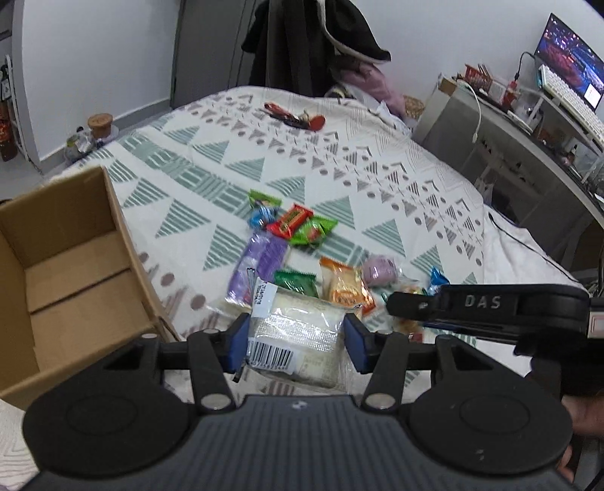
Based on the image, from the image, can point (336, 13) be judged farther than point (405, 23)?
No

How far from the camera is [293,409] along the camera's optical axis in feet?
0.190

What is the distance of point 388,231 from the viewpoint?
16.33 inches

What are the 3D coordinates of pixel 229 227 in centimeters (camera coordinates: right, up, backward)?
(-8.9, 3.2, -35.9)

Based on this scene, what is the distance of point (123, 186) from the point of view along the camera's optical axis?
366mm

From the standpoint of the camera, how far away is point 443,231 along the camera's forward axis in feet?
1.499

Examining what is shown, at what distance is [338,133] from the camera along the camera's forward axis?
0.619 meters

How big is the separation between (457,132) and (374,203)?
0.781 m

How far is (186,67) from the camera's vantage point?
1292 mm

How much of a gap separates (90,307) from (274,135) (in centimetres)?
46.0

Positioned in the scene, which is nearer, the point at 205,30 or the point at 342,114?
the point at 342,114

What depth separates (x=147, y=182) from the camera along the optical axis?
38.2 centimetres

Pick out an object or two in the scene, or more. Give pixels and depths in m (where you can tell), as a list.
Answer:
- monitor (566, 64)
- purple pack (261, 268): 0.290 m
- green pack (296, 283)
- orange pack (343, 286): 0.282 m
- patterned bedspread (339, 166): 0.516 m

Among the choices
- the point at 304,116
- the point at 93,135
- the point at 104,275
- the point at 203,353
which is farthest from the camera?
the point at 93,135

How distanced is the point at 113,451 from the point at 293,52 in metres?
0.879

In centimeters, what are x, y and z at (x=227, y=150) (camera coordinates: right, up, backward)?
(-12.8, 18.6, -47.7)

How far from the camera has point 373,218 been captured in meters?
0.429

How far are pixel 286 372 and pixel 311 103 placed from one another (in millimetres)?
689
